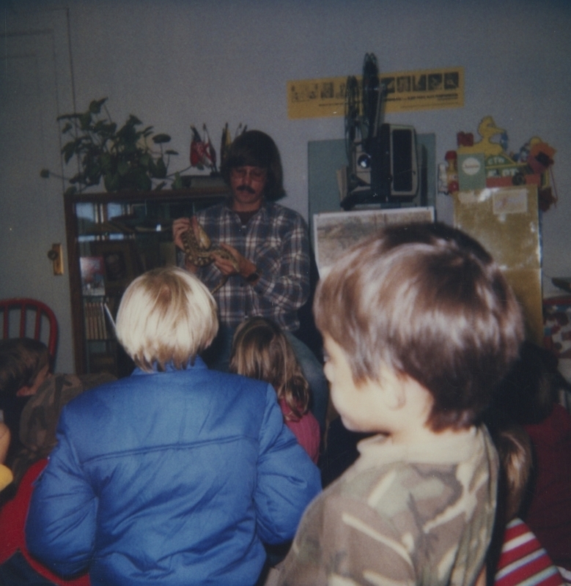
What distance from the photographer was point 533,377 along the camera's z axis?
4.36 ft

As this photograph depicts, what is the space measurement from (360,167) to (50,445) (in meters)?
2.01

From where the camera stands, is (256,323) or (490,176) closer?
(256,323)

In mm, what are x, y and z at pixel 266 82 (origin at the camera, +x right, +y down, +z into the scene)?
(-134, -1486, 3162)

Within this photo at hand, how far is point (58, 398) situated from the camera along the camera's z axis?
52.6 inches

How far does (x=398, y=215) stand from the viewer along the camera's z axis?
8.41 ft

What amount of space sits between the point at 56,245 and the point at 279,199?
1737 mm

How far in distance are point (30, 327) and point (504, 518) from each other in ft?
11.8

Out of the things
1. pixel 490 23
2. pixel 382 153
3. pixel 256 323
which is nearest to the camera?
pixel 256 323

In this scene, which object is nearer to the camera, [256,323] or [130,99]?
[256,323]

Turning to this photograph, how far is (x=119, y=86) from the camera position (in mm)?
3312

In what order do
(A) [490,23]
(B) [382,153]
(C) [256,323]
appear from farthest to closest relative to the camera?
(A) [490,23], (B) [382,153], (C) [256,323]

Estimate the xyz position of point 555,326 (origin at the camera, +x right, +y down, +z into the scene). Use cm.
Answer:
(157, 19, 261)

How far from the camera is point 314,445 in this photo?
4.88 feet

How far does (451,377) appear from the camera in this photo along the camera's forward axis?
19.6 inches

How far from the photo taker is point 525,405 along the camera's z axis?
48.9 inches

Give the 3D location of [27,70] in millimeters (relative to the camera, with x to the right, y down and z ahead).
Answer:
(-1955, -1685, 3396)

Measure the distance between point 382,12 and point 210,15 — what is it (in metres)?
1.19

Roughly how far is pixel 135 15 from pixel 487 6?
2429mm

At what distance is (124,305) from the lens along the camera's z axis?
98 cm

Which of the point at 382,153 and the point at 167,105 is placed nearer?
the point at 382,153

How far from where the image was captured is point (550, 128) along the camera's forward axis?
115 inches

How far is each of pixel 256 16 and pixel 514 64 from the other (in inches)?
69.5
